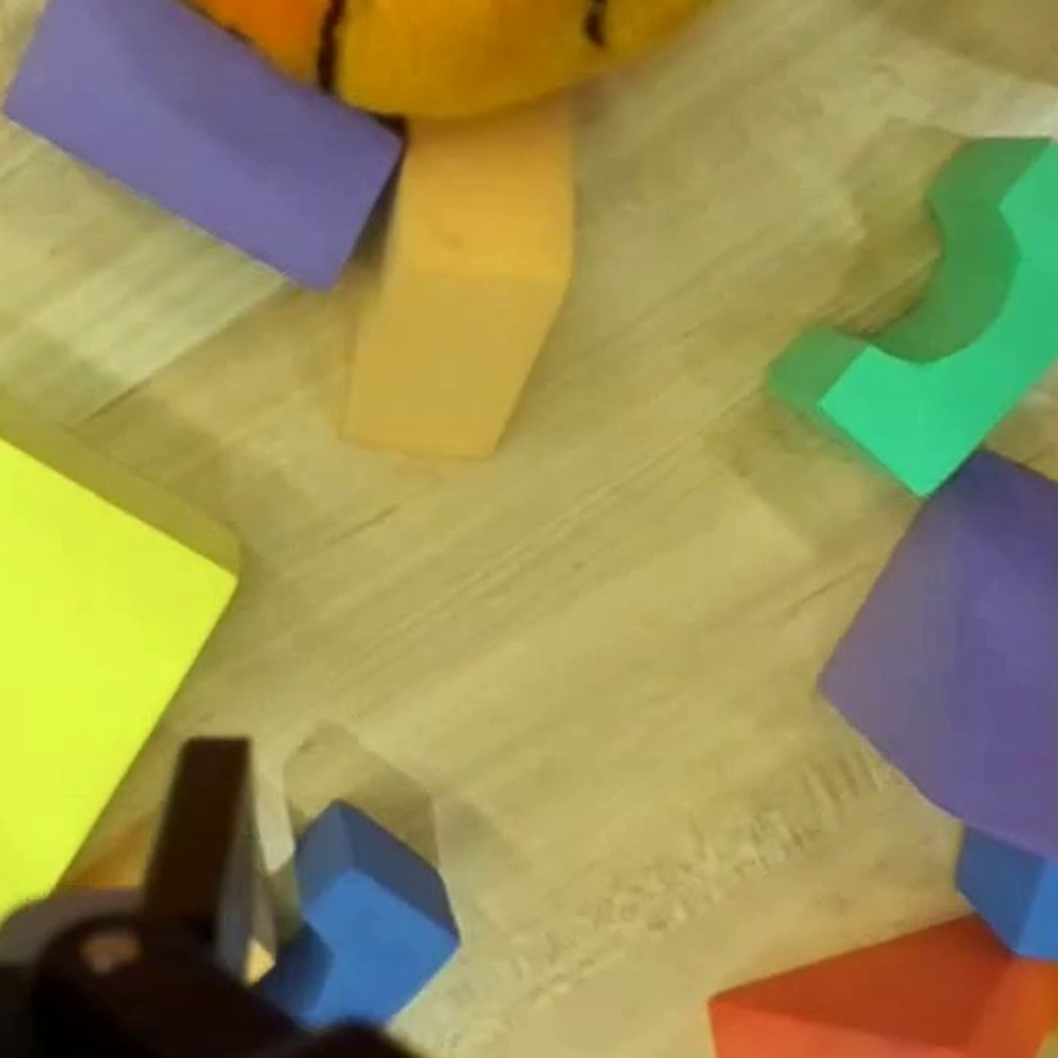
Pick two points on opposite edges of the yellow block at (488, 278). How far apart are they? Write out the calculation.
True size: about 3.8 cm
Opposite edges: (386, 251), (563, 299)
Size in pixels = sqrt((563 - 386)^2 + (299 - 251)^2) = 183 px
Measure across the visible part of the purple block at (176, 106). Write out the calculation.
True size: about 7.5 cm
Opposite edges: (38, 26), (369, 218)
Size in pixels = sqrt((369 - 38)^2 + (218 - 26)^2) = 383 px
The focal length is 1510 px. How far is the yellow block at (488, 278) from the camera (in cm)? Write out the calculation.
Distance from the camera = focal length * true size / size in pixels = 1510 * 3.8 / 183 = 31.4 cm
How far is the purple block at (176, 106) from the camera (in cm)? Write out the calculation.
Distance from the camera = focal length * true size / size in pixels = 1510 * 7.5 / 383 = 29.6 cm
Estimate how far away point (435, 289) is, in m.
0.312
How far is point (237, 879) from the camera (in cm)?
13.0
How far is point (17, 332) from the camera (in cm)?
35.4
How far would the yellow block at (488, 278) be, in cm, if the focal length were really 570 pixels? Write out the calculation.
Distance from the camera = focal length * true size / size in pixels = 570 * 3.8 / 183 = 11.8 cm
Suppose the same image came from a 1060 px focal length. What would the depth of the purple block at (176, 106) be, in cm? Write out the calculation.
Distance from the camera = focal length * true size / size in pixels = 1060 * 7.5 / 383 = 20.8 cm
